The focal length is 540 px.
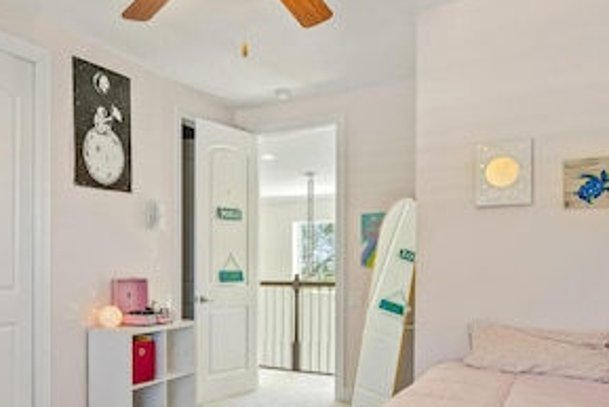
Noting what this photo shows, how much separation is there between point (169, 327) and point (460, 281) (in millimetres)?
1838

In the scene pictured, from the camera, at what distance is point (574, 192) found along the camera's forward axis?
115 inches

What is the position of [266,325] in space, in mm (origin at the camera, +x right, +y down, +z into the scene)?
(-499, 1499, 6468)

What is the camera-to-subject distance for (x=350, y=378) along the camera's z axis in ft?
14.4

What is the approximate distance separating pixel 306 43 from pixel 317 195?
20.4 ft

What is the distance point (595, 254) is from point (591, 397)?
93 centimetres

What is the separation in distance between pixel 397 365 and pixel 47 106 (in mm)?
2802

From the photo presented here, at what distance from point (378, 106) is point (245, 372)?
2491mm

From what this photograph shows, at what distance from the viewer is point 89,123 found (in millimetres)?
3389

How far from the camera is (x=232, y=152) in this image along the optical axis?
470 centimetres

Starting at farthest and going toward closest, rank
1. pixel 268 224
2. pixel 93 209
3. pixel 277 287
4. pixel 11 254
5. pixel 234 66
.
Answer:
1. pixel 268 224
2. pixel 277 287
3. pixel 234 66
4. pixel 93 209
5. pixel 11 254

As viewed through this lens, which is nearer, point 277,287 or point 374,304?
point 374,304

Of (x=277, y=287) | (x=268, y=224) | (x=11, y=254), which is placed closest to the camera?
(x=11, y=254)

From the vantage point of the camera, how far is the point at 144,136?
3.90m

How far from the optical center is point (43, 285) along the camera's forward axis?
117 inches

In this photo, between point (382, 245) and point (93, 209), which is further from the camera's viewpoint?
point (382, 245)

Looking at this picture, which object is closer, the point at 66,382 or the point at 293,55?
the point at 66,382

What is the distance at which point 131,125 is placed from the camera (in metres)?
3.77

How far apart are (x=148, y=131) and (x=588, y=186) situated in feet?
9.08

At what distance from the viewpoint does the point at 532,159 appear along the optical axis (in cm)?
301

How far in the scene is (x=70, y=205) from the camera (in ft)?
10.5

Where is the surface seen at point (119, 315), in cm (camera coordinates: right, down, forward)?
(-121, 72, 332)

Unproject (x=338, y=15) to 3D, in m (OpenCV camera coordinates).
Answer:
(0.16, -1.05, 3.29)
